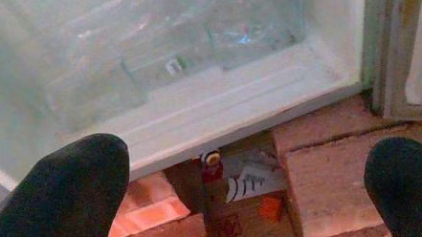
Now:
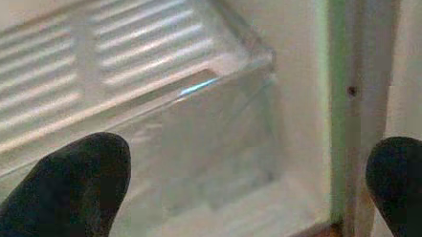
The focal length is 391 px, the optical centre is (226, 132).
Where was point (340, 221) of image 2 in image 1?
[369, 87]
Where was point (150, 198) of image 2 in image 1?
[153, 44]
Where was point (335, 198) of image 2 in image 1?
[367, 45]
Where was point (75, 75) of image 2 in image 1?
out of view
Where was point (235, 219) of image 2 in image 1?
[249, 80]
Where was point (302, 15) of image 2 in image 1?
out of view
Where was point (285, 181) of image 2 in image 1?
[310, 43]
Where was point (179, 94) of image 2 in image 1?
out of view
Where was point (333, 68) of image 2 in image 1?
out of view
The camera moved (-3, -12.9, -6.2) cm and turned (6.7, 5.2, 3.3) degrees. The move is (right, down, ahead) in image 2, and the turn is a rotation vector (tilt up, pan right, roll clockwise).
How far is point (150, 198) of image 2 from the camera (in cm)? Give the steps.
Same point in image 1: (153, 44)
Lens distortion: small
Corrected for the turn = (153, 44) rotated by (-6.7, -5.2, -3.3) degrees = (114, 95)
Disparity in y = 95 - 198 = -103 px
Pixels from centre = 95 - 132 = -37 px
Depth = (focal length * move down - pixels from centre * move ahead) / disparity = (391 * (-12.9) - (-37) * (-6.2)) / (-103) = (-5043.9 - 229.4) / (-103) = -5273.3 / (-103) = 51.2 cm
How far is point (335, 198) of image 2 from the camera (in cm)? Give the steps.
Same point in image 1: (367, 45)
Lens distortion: small
Corrected for the turn = (367, 45) rotated by (-6.7, -5.2, -3.3) degrees = (322, 87)
Disparity in y = 87 - 198 = -111 px
Pixels from centre = 87 - 132 = -45 px
Depth = (focal length * move down - pixels from centre * move ahead) / disparity = (391 * (-12.9) - (-45) * (-6.2)) / (-111) = (-5043.9 - 279) / (-111) = -5322.9 / (-111) = 48.0 cm
